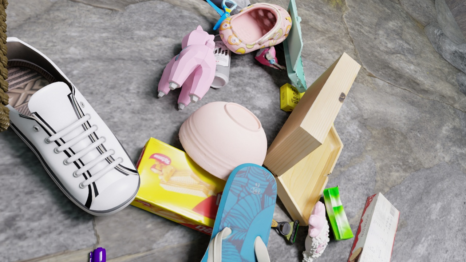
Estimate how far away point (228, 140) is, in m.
0.496
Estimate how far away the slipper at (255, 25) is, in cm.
66.1
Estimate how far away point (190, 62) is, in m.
0.532
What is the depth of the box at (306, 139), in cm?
64.2
